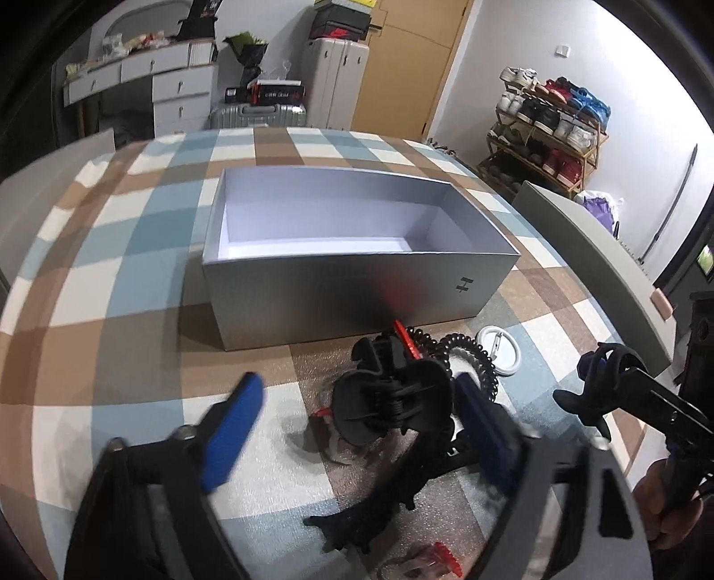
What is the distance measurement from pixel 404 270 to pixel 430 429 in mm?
75

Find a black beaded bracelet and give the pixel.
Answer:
[468,356]

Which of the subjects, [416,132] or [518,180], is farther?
[416,132]

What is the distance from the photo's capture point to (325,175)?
6.94 inches

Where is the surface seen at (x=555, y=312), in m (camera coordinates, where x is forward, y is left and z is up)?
(0.241, -0.213, -0.008)

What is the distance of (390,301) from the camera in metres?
0.149

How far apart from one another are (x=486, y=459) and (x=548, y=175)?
153.5 centimetres

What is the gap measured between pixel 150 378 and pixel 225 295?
73 millimetres

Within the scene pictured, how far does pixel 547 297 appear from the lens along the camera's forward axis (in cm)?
25.4

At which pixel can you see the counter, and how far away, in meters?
[134, 250], 0.169 meters

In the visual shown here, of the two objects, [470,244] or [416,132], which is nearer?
[470,244]

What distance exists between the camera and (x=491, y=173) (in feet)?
4.593

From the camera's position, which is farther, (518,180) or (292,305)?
(518,180)

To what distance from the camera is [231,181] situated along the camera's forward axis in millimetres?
156

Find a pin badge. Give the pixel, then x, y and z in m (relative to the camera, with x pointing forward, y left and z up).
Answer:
(499, 352), at (0.182, -0.105, -0.035)

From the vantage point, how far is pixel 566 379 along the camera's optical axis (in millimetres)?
183

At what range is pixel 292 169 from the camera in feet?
0.541

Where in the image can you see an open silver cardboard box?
(348, 285)

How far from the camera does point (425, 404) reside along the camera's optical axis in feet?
0.330

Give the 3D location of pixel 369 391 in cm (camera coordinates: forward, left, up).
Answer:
(9.9, -0.4, -3.2)

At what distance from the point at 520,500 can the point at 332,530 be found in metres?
0.087
